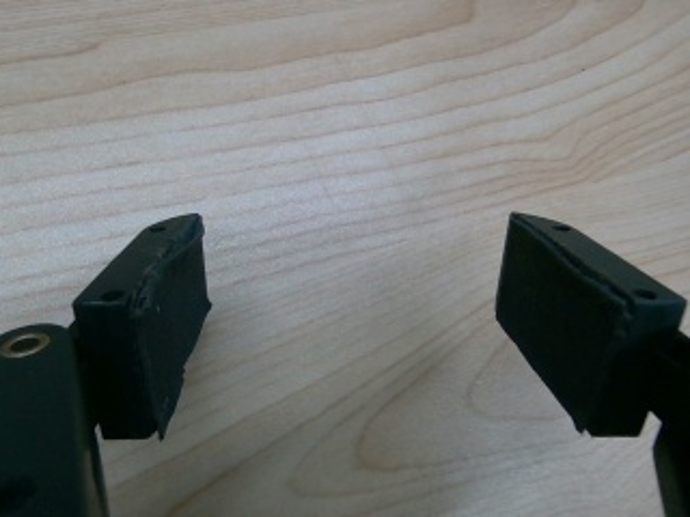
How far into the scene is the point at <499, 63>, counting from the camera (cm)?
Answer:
Approximately 16.4cm.
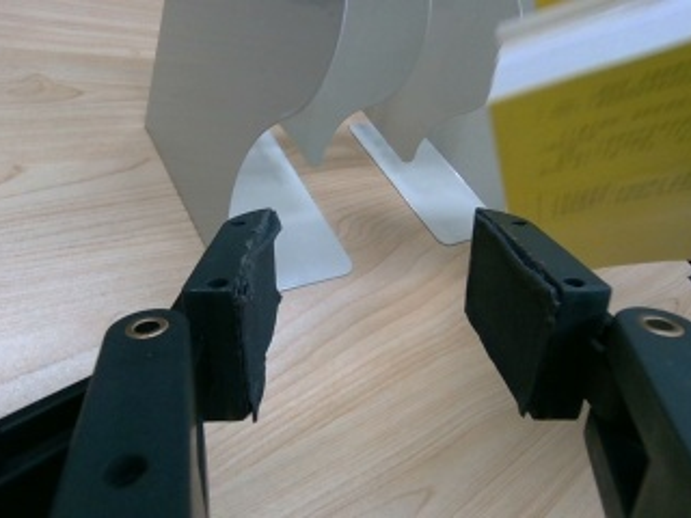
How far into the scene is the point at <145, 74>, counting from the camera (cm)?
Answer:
Approximately 32.2cm.
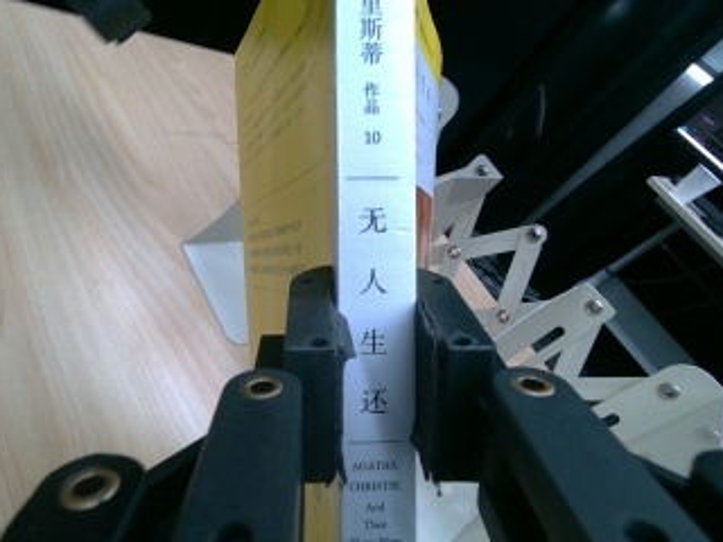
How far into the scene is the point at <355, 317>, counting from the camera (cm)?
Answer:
Approximately 8.9cm.
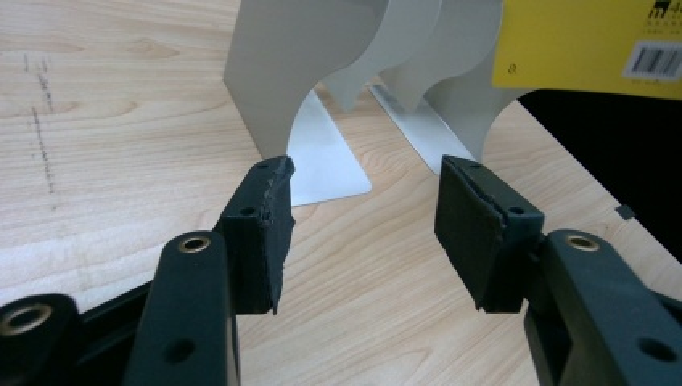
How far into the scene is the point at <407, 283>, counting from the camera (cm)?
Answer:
Approximately 24.7cm.
